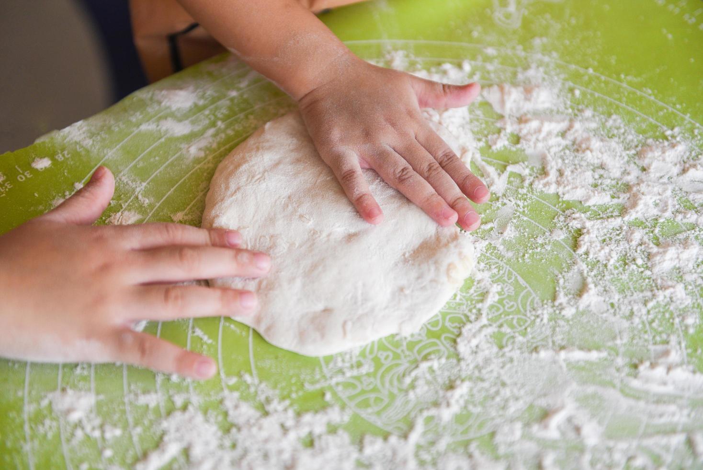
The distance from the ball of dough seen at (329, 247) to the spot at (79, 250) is 0.151 metres.
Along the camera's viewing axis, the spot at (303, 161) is 0.510 metres out.
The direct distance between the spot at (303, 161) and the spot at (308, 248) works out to 0.073 metres.
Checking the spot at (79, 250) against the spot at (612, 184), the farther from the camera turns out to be the spot at (612, 184).
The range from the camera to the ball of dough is 0.467 metres.
